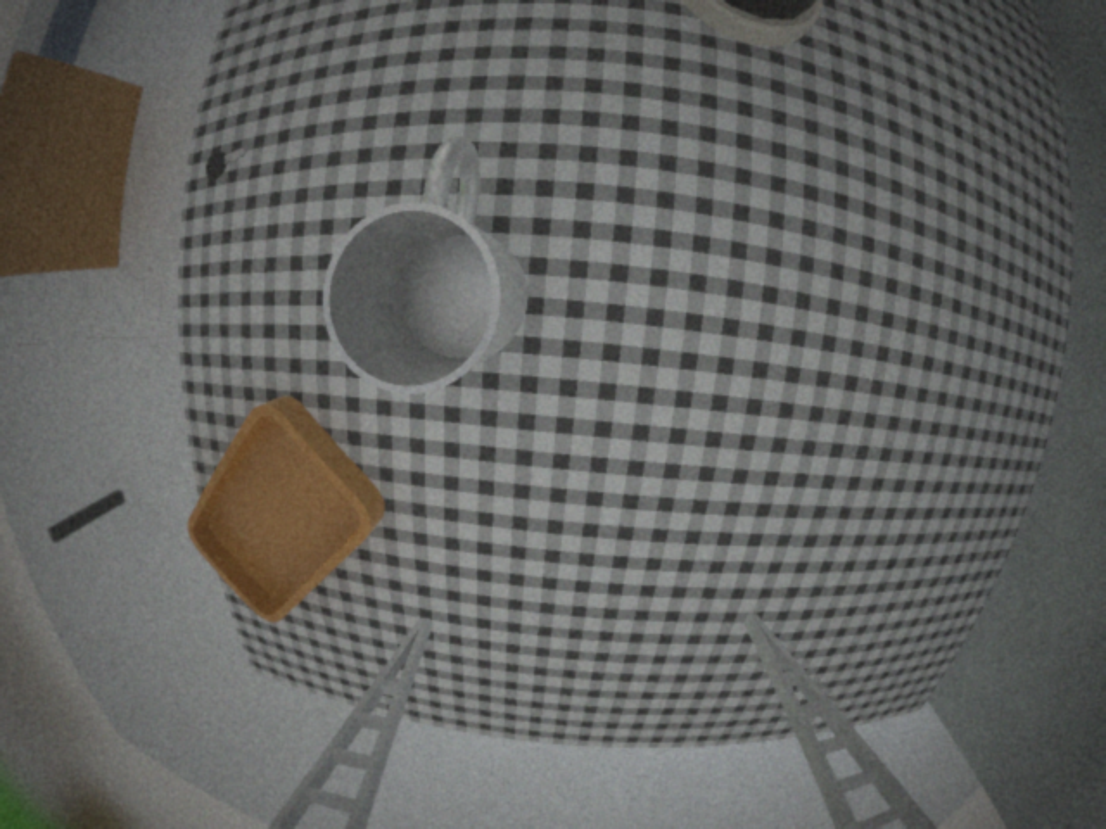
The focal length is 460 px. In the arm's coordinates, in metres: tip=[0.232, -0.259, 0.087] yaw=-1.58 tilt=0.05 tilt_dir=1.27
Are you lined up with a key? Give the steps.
Key: at (222, 161)
Spot straight below the gripper: (588, 468)
Error right in the picture ≈ -0.241 m
Error up in the picture ≈ 0.201 m
Picture right, in the arm's axes = (cos(yaw), sin(yaw)) = (cos(-1.58), sin(-1.58)) = (-0.009, -1.000)
Picture up, in the arm's axes = (-sin(yaw), cos(yaw)) = (1.000, -0.009)
Move = error right × picture right + error up × picture up = -0.241 × (-0.009, -1.000) + 0.201 × (1.000, -0.009) = (0.203, 0.239) m
New position = tip + move = (0.232, -0.259) + (0.203, 0.239) = (0.435, -0.020) m
Distance to move = √(0.203² + 0.239²) = 0.314 m
Lined up (within 0.02 m)? 0.314 ≥ 0.02, so no
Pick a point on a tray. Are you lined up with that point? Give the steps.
Tray: at (282, 508)
Spot straight below the gripper: (588, 468)
Error right in the picture ≈ -0.207 m
Error up in the picture ≈ -0.040 m
Picture right, in the arm's axes = (cos(yaw), sin(yaw)) = (cos(-1.58), sin(-1.58)) = (-0.009, -1.000)
Picture up, in the arm's axes = (-sin(yaw), cos(yaw)) = (1.000, -0.009)
Move = error right × picture right + error up × picture up = -0.207 × (-0.009, -1.000) + (-0.040) × (1.000, -0.009) = (-0.038, 0.207) m
New position = tip + move = (0.232, -0.259) + (-0.038, 0.207) = (0.194, -0.052) m
Distance to move = √((-0.038)² + 0.207²) = 0.210 m
Lined up (within 0.02 m)? 0.210 ≥ 0.02, so no
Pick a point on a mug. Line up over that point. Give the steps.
Mug: at (424, 285)
Spot straight below the gripper: (588, 468)
Error right in the picture ≈ -0.089 m
Error up in the picture ≈ 0.101 m
Picture right, in the arm's axes = (cos(yaw), sin(yaw)) = (cos(-1.58), sin(-1.58)) = (-0.009, -1.000)
Picture up, in the arm's axes = (-sin(yaw), cos(yaw)) = (1.000, -0.009)
Move = error right × picture right + error up × picture up = -0.089 × (-0.009, -1.000) + 0.101 × (1.000, -0.009) = (0.102, 0.088) m
New position = tip + move = (0.232, -0.259) + (0.102, 0.088) = (0.334, -0.171) m
Distance to move = √(0.102² + 0.088²) = 0.135 m
Lined up to begin with (within 0.02 m)? 0.135 ≥ 0.02, so no
